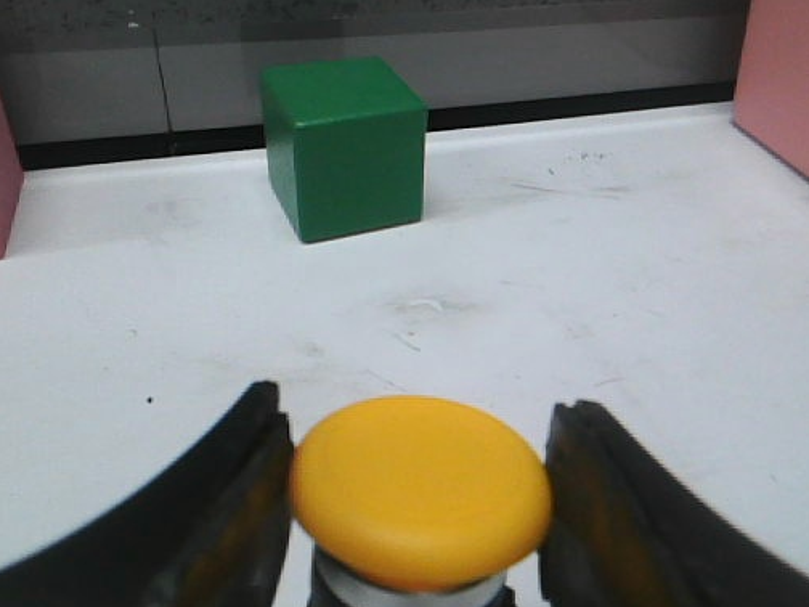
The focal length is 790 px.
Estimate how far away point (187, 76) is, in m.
0.329
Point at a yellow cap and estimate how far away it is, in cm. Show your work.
Position in the image: (421, 490)
Edge pixels: (291, 493), (549, 493)
Size in pixels = 549 - 291 = 258 px
True size ~ 3.5 cm
Depth = focal length * true size / size in pixels = 790 * 3.5 / 258 = 10.7 cm
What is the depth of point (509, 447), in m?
0.112
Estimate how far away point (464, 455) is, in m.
0.110
